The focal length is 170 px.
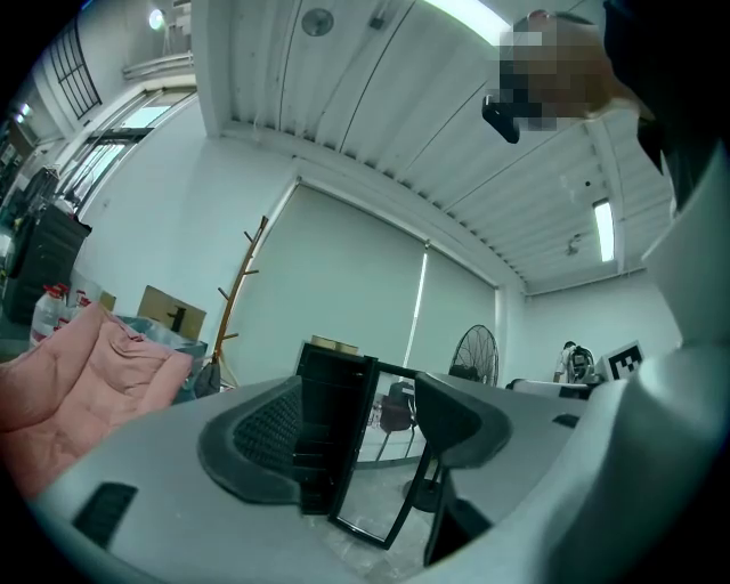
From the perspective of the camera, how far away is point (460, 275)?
2.256 m

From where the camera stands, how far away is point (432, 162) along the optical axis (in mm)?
1417

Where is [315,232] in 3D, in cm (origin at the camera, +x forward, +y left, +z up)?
(160.6, 45.0, 59.7)

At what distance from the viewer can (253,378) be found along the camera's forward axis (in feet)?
3.897

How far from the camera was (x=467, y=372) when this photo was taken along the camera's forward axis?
1.077 metres

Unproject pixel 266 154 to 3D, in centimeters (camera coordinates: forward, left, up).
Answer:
(135.3, 97.8, 143.0)

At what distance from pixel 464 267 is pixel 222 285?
2862 mm

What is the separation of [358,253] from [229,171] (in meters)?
1.535

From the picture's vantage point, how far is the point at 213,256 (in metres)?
1.052

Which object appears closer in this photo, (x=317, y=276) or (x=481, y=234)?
(x=317, y=276)

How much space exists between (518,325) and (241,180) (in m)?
4.361

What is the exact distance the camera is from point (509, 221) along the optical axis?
1.713 m

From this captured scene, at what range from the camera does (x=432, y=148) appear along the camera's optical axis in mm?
1283

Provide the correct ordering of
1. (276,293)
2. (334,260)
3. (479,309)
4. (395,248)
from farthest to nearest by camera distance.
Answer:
(479,309) > (395,248) > (334,260) > (276,293)

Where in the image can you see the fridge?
[331, 446]

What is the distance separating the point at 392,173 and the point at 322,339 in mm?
1866

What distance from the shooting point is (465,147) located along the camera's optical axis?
3.791ft

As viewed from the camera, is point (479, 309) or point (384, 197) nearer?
point (384, 197)
